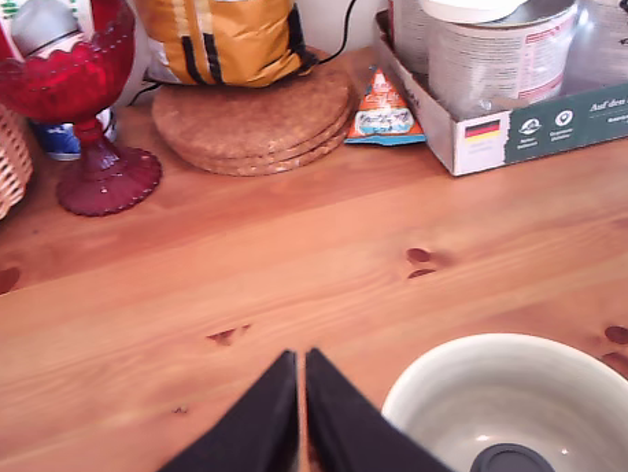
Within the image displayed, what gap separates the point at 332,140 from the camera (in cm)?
56.1

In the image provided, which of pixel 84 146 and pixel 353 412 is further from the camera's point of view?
pixel 84 146

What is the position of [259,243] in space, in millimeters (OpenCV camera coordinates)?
(-43, 6, 487)

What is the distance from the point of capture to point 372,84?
0.546 metres

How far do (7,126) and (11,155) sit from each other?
25 mm

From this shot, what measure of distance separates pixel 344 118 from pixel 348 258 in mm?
159

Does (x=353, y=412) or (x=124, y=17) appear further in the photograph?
(x=124, y=17)

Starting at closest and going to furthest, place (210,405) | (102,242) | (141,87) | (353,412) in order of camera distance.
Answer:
(353,412)
(210,405)
(102,242)
(141,87)

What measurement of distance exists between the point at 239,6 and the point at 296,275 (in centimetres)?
23.1

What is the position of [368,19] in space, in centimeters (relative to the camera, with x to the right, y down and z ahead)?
(5.9, -23.6, 67.9)

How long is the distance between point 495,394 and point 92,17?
40.1 cm

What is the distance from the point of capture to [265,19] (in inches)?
20.65

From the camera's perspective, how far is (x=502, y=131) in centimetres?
49.9

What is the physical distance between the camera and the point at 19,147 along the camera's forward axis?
52.6 centimetres

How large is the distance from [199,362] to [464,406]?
0.559ft

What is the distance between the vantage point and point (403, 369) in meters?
0.393

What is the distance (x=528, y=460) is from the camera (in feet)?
0.982

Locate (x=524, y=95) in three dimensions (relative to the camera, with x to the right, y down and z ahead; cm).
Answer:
(15.9, -10.7, 48.2)

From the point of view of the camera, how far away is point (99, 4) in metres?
0.482

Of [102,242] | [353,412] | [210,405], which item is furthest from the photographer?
[102,242]

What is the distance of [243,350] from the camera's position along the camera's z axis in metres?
0.414

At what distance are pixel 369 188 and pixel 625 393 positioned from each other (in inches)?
10.65

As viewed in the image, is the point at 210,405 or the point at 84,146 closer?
the point at 210,405
